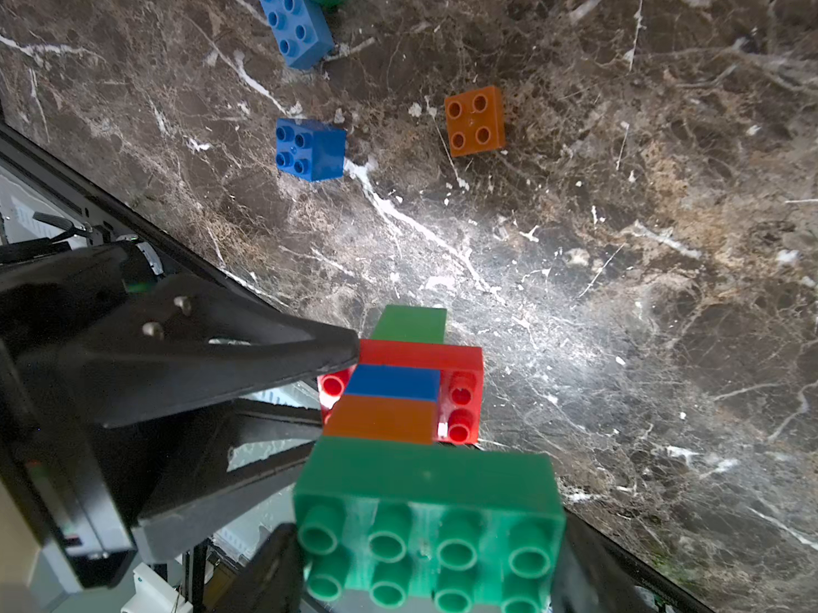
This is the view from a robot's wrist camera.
(1) i wonder if the blue brick at 310,144 is wider than 2 cm
Write 1 for yes and 0 for no.
Solution: 1
(2) For this image, determine the depth of the blue brick at 310,144.
Solution: 25.6 cm
(3) Planning a pinch grasp on the orange square at 476,107: how wide is it?
Solution: 3.5 cm
(4) Out of the top green oblong brick at 406,324 and the blue square at 376,379, which is closer in?
Solution: the blue square
(5) How much distance separates the camera from the orange square at 476,107?
Solution: 22.2 cm
